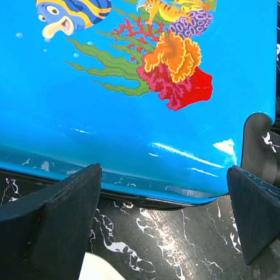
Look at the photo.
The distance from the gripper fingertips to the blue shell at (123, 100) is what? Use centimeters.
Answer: 6.4 cm
